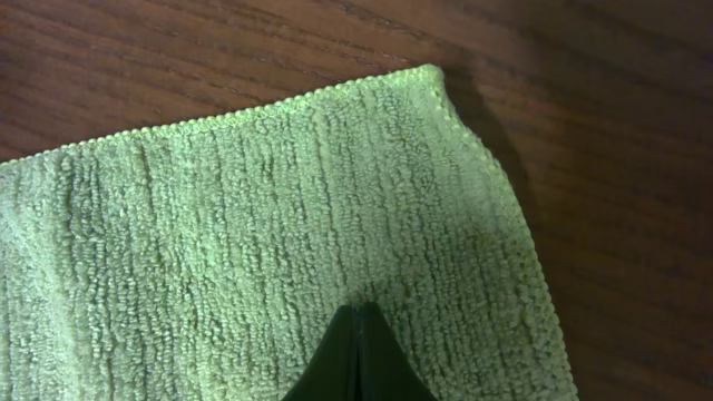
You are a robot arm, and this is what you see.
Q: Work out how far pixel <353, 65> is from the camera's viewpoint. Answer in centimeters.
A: 10.4
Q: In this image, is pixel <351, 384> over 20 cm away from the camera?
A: No
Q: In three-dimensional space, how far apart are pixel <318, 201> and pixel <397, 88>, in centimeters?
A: 3.8
